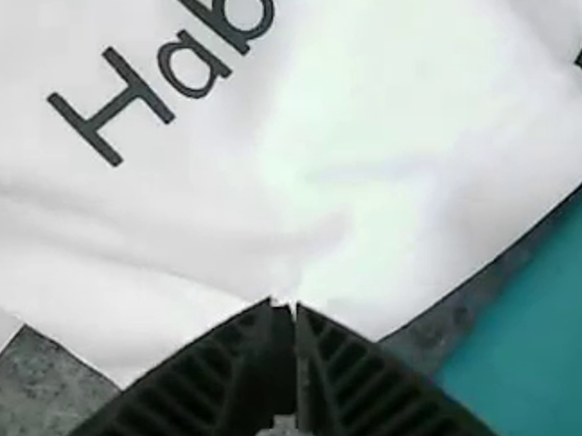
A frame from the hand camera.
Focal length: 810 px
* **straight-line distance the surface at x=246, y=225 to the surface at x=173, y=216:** 1.8 cm
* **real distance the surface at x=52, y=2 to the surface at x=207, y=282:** 7.2 cm
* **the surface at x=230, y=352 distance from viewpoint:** 11.9 cm
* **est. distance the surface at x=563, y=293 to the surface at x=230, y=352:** 8.2 cm
